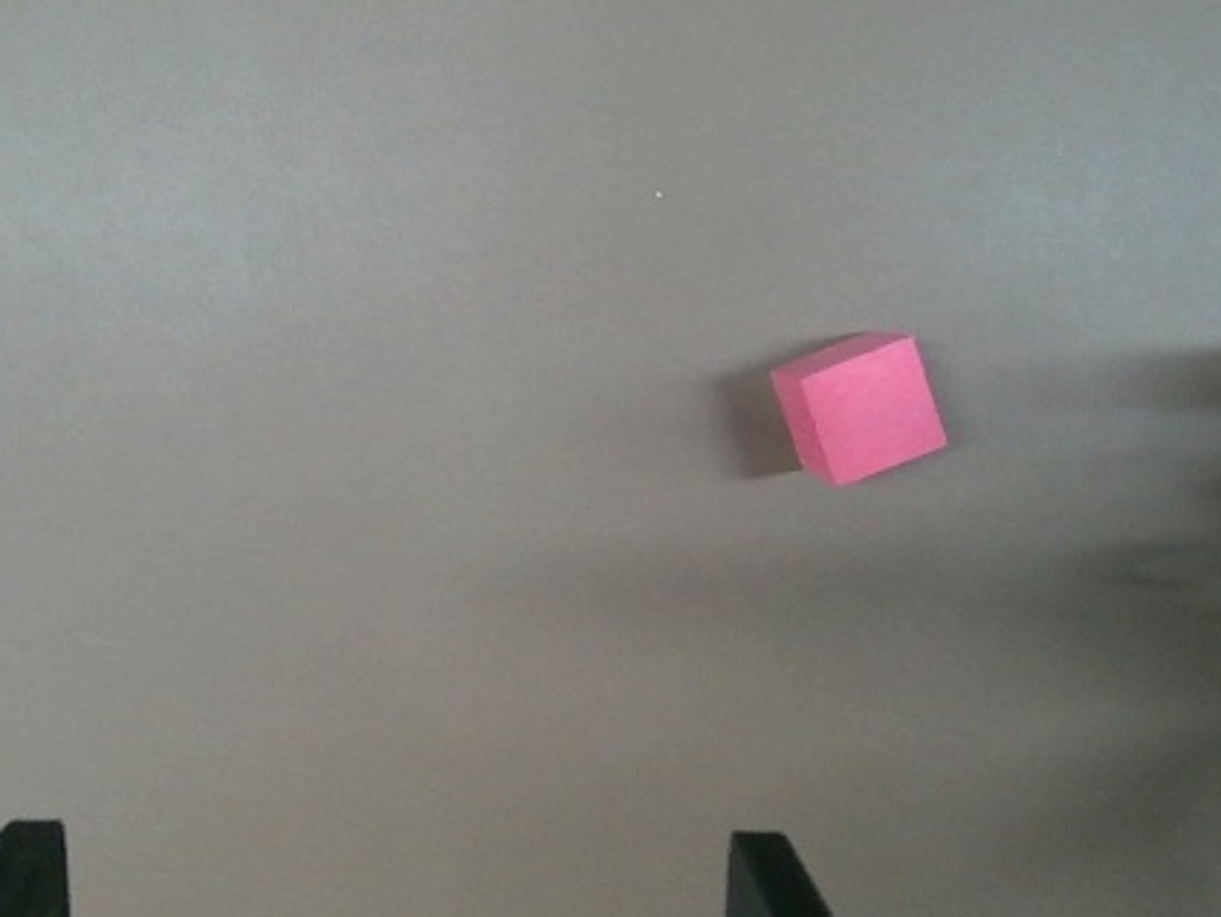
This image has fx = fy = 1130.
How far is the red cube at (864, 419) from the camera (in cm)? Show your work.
Real size ≈ 6.7 cm
Edges: (838, 345), (882, 471)
Size in pixels = √((882 - 838)² + (471 - 345)²) = 133 px
Distance from the camera = focal length × real size / size in pixels = 1130 × 6.7 / 133 = 56.9 cm
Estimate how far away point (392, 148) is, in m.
0.60
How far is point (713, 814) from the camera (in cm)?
65.7
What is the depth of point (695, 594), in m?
0.64
